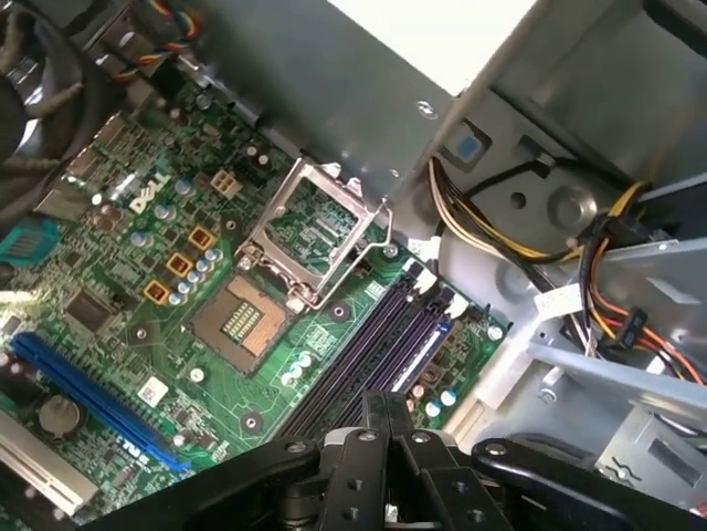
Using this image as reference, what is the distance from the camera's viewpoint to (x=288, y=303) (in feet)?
0.773

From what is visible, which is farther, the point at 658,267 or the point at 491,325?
the point at 491,325

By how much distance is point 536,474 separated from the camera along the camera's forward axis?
9.5cm

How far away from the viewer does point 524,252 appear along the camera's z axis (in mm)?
243

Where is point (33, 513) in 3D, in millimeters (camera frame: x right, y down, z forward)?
(-165, 125, 222)

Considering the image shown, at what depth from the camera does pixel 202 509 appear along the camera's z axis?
8.2 cm

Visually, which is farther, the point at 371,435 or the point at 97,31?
the point at 97,31

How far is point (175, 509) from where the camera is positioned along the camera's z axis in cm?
8.1

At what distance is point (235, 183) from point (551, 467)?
19.4cm

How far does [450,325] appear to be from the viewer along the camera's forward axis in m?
0.222

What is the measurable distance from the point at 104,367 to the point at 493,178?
0.786 feet

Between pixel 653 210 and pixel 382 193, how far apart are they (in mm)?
123

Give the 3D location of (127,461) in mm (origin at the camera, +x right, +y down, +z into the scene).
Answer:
(-120, 101, 229)

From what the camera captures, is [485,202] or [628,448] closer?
[628,448]

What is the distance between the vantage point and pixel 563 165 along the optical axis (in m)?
0.256

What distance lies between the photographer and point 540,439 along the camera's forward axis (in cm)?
24.3

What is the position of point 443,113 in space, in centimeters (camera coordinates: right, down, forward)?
(2.3, -4.0, 11.0)

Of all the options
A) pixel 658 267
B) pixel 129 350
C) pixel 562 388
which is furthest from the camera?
pixel 562 388

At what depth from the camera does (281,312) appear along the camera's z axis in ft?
0.765

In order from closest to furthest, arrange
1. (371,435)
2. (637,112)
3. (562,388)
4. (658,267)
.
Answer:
(371,435) < (658,267) < (637,112) < (562,388)

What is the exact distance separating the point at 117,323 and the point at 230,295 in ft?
0.206

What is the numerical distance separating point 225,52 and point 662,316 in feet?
0.784

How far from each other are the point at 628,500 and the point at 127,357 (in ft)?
0.752
